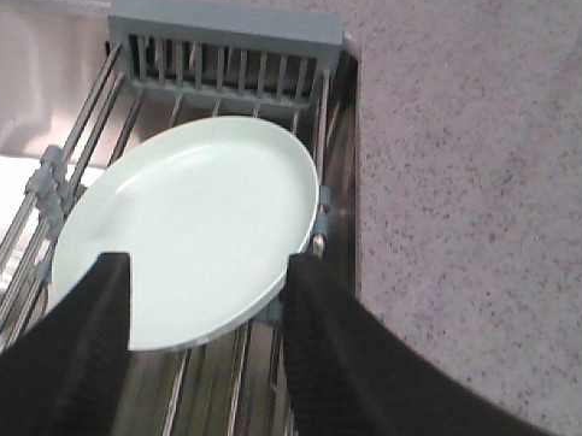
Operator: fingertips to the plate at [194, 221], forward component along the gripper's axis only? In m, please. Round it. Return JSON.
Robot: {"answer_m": 0.23}
